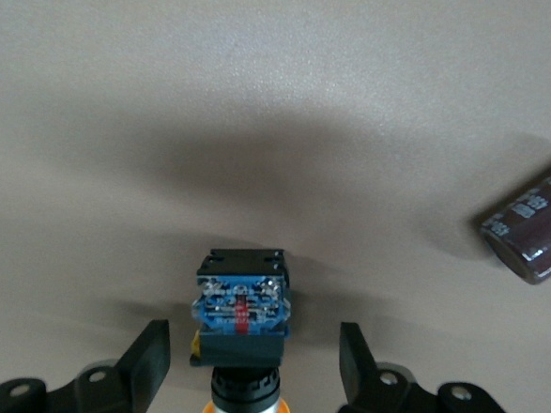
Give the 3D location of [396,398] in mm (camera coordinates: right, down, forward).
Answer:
(34, 54, 101)

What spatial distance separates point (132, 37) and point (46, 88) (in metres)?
0.041

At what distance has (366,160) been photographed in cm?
14.9

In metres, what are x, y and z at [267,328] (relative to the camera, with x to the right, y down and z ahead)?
(-0.003, 0.047, 0.140)

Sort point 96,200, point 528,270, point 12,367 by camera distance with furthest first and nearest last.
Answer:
point 12,367, point 96,200, point 528,270

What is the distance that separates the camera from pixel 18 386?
0.105 metres

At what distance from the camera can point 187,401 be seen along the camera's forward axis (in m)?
0.180

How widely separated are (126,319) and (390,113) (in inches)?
5.84

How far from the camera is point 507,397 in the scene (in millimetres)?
175

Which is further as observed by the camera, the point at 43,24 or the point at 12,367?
the point at 12,367

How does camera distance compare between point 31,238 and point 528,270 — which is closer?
point 528,270

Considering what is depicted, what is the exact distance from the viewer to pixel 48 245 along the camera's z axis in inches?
6.36

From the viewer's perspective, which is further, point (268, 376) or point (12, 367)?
point (12, 367)

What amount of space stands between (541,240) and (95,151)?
0.177 metres

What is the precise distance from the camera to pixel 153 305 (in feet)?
0.549

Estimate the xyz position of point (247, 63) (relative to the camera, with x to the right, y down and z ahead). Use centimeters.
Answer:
(-1.1, -5.6, 14.1)

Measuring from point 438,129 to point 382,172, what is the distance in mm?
28

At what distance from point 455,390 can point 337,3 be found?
13.6 centimetres

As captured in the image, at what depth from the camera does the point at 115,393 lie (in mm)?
104

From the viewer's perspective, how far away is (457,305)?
0.164m

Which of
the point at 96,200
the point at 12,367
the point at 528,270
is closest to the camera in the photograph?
the point at 528,270

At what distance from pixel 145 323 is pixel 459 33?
0.182m

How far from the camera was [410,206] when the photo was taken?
153 millimetres
